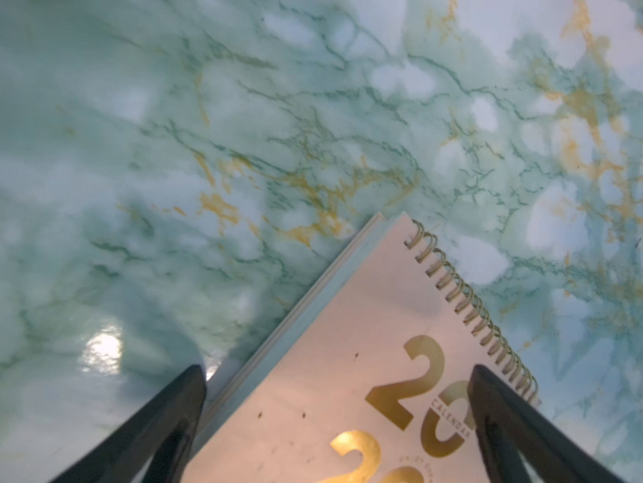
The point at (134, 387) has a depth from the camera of 10.0cm.
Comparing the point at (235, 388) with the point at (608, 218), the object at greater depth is the point at (608, 218).
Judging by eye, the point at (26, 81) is 7.5cm from the camera.
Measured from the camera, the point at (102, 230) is 8.7cm away.
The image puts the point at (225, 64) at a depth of 8.7cm.
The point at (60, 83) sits 7.7cm from the camera.
